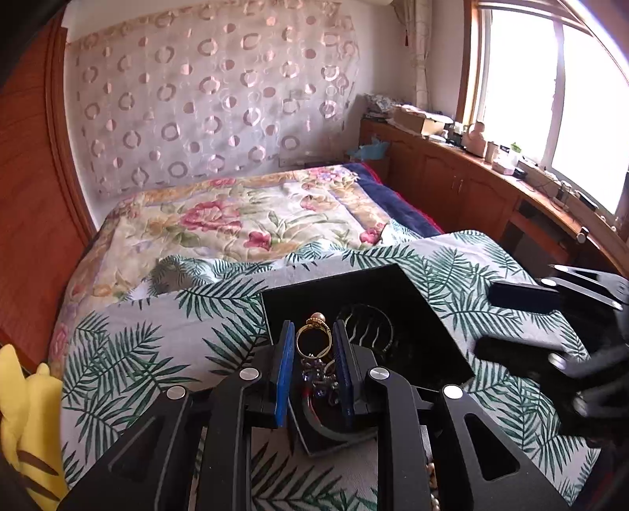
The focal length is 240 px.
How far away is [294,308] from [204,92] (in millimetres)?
1887

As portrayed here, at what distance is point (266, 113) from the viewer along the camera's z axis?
5.252 ft

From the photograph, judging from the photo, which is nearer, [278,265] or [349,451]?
[349,451]

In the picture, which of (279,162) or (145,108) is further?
(279,162)

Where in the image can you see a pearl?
(313, 334)

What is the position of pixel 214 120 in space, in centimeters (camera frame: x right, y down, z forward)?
(-76.0, -112.0, 147.3)

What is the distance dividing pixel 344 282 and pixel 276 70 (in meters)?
1.940

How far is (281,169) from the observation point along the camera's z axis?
1.974 meters

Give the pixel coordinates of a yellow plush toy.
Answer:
(28,425)

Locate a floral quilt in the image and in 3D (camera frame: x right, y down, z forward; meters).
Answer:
(244, 212), at (-0.290, -0.227, 0.958)

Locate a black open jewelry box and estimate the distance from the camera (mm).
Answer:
(397, 287), 219 mm

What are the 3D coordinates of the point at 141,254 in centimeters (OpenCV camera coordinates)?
(-61.5, -4.5, 70.4)

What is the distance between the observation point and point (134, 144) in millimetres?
1291

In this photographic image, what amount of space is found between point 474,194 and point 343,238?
3.107 feet

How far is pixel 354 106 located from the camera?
178.1 cm

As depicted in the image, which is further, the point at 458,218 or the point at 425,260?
the point at 458,218

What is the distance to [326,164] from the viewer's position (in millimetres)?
2002

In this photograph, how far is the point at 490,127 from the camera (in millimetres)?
1139

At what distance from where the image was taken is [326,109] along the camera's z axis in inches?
67.60

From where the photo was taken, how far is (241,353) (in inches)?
8.17

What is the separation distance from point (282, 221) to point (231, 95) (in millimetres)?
1310
